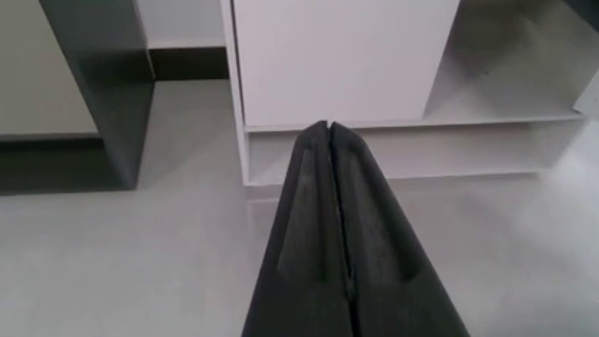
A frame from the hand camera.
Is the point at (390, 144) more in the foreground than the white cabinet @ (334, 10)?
No.
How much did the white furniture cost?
I can't tell from the photo.
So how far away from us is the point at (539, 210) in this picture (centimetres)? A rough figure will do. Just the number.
71
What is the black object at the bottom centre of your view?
It looks like my own gripper, with its two black fingers closed together.
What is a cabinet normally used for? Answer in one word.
Storage
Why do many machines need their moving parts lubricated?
Lubrication reduces friction and wear between the parts that rub against each other.
